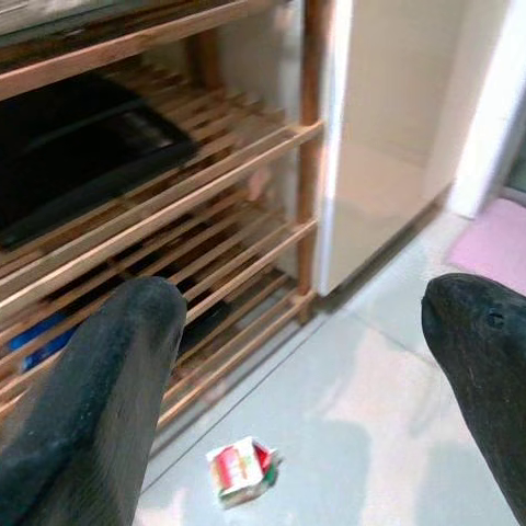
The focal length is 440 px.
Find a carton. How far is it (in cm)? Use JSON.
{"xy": [241, 470], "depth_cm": 68.3}
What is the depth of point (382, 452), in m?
0.760
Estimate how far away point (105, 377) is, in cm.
6.3
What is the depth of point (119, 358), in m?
0.067
